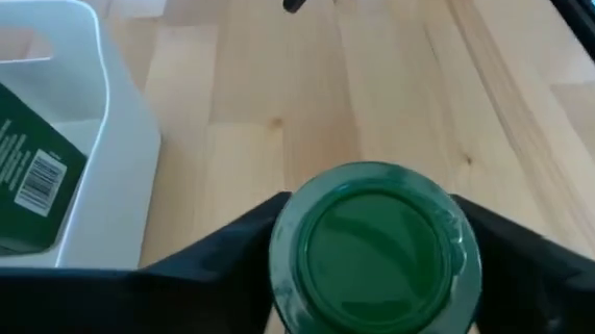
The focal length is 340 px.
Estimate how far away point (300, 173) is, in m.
0.20
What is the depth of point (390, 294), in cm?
6.5
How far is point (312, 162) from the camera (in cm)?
20.2
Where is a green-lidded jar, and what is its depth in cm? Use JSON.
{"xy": [376, 265], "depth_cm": 6.7}
